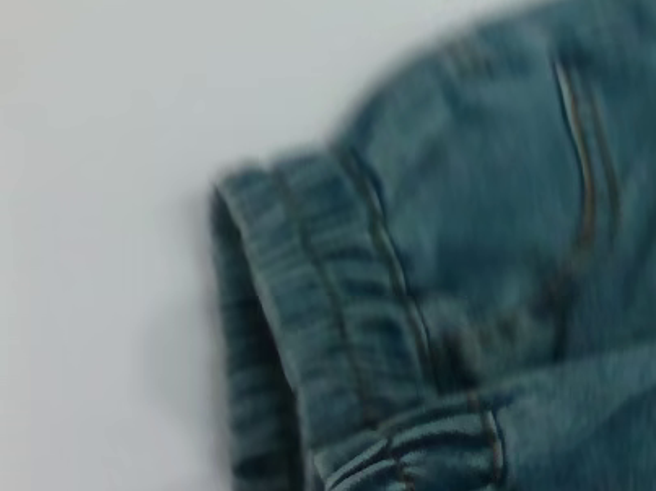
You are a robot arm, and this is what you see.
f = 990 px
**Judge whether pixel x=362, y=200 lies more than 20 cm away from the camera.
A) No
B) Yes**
B

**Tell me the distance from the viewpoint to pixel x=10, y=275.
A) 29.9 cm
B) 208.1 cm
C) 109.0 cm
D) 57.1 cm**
A

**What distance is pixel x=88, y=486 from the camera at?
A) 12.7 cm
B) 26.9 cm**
B

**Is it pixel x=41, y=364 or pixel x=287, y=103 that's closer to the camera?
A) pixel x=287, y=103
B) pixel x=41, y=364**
B

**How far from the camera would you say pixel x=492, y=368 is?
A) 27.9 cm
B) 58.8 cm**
A

